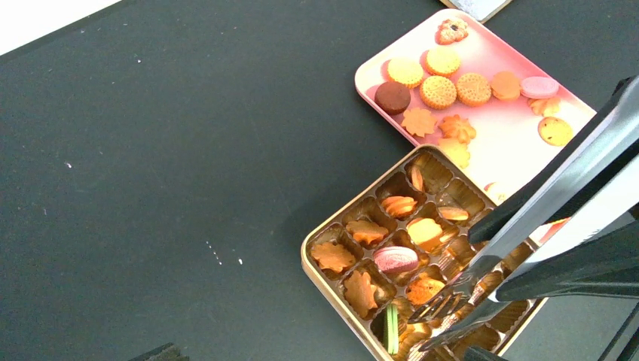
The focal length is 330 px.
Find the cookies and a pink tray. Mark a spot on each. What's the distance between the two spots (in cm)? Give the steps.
Cookies: at (438, 92), depth: about 41.6 cm
Pink tray: at (506, 144), depth: about 40.5 cm
Gap across the image: about 10.6 cm
Depth gap = 41.6 - 40.5 = 1.1 cm
Total distance = sqrt(gap across the image^2 + depth gap^2) = sqrt(10.6^2 + 1.1^2) = 10.7 cm
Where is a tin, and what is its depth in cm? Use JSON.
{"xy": [307, 252], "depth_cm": 29.7}
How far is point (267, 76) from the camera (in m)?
0.43
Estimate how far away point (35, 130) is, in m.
0.38
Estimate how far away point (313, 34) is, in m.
0.46
